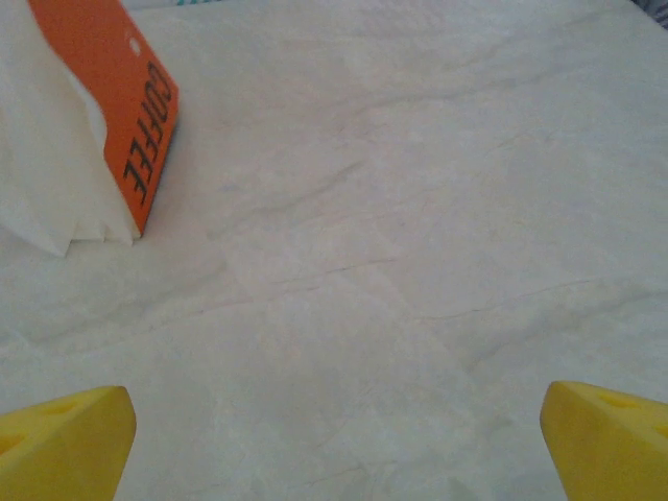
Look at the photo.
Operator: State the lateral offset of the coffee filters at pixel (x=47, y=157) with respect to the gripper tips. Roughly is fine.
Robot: Left: 125 millimetres.
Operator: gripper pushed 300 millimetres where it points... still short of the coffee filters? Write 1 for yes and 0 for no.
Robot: 0
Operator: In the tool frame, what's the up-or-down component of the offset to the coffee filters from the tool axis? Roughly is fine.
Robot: Up: 31 millimetres.
